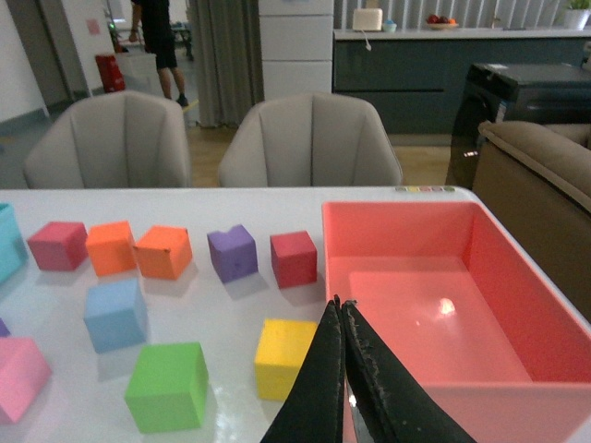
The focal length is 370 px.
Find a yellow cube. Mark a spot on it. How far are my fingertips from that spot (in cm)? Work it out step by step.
Where the fingertips would meet: pixel (324, 308), depth: about 10.0 cm
Yellow cube: pixel (284, 354), depth: about 37.4 cm
Ahead = object depth - fingertip depth = 37.4 - 10.0 = 27.4 cm
Right of the fingertips: about -1.9 cm
Down from the fingertips: about 10.9 cm
Straight-line distance = sqrt(ahead^2 + right^2 + down^2) = sqrt(27.4^2 + (-1.9)^2 + 10.9^2) = 29.5 cm
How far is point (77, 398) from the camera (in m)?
0.407
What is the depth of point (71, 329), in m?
0.495
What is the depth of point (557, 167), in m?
1.158
